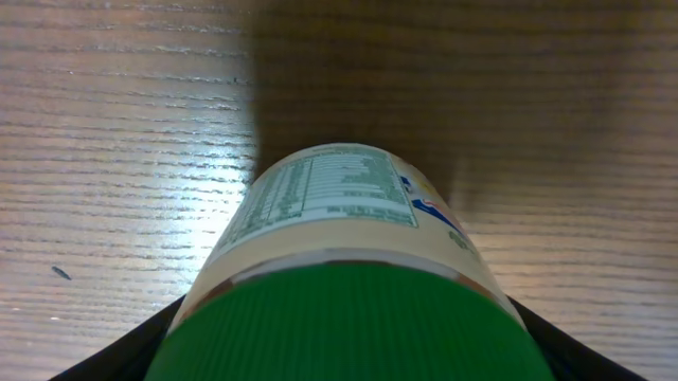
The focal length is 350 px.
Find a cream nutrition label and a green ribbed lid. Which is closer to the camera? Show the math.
Cream nutrition label: pixel (340, 183), depth ≈ 7.7 cm
Green ribbed lid: pixel (337, 322), depth ≈ 4.7 cm
Depths: 4.7 < 7.7
Closer to the camera: green ribbed lid
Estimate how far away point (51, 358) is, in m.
0.139
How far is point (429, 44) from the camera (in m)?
0.093
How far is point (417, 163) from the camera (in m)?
0.106
